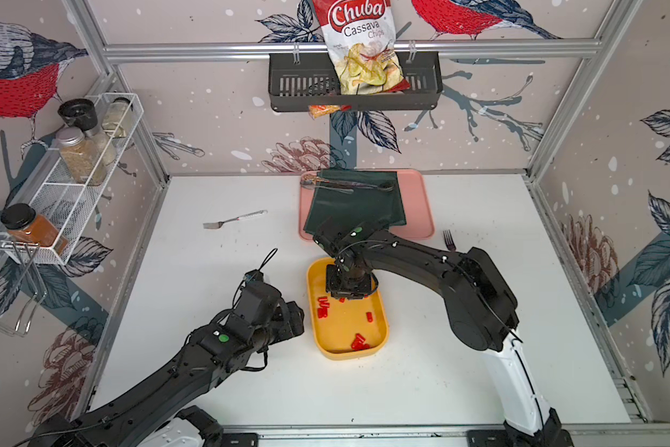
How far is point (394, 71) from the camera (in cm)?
90.2
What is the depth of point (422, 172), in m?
1.227
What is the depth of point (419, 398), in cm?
82.7
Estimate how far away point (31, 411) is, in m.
0.742
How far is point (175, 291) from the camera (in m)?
1.003
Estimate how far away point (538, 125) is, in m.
1.180
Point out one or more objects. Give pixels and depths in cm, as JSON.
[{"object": "white wire spice rack", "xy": [42, 228], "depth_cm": 64.7}, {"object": "black wire hanging basket", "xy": [295, 85], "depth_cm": 108.1}, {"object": "orange spice jar black lid", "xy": [21, 221], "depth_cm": 59.6}, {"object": "black tongs on tray", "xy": [309, 179], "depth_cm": 121.3}, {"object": "clear pale spice jar", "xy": [114, 113], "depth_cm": 87.1}, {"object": "silver metal fork", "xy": [217, 225], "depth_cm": 110.3}]
